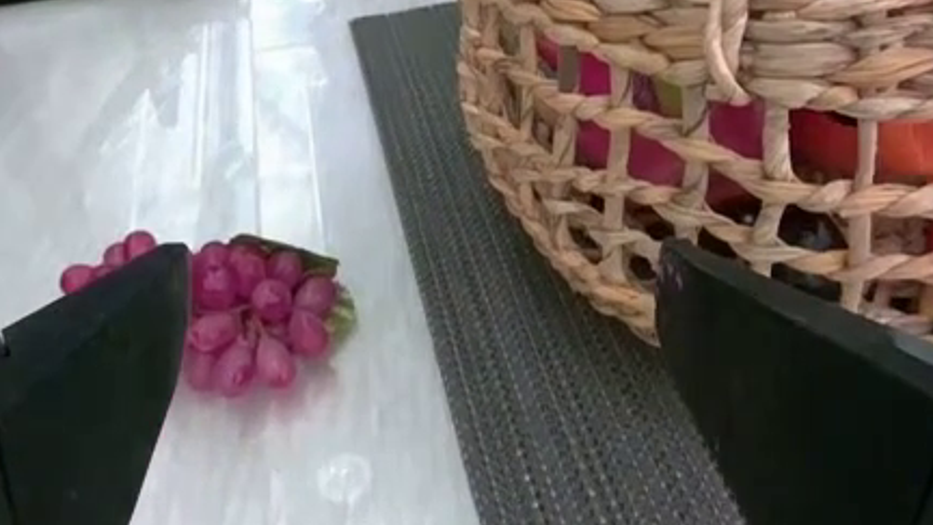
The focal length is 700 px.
[request] I need to line up with the basket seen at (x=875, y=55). How far sideways in inches? Round it.
[reply] right by 4
[request] Robot self-check: advance 5 inches in gripper direction; still short of the basket?
[reply] No
